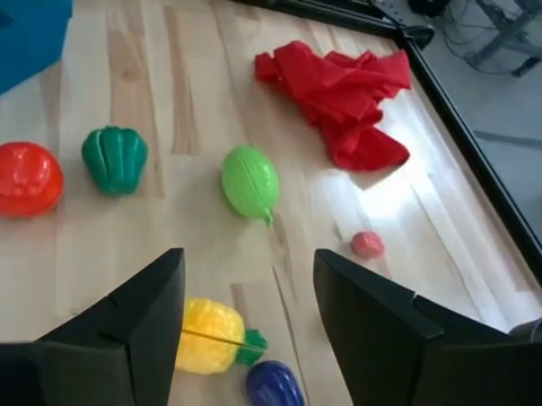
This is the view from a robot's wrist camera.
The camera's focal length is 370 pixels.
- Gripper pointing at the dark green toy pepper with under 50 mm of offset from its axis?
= no
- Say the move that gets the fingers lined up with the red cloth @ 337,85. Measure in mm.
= right: 109 / up: 34
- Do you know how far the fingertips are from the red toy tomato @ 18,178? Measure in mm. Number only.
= 205
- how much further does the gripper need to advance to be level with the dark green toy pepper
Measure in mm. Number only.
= 182
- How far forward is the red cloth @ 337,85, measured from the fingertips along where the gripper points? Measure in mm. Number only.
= 313
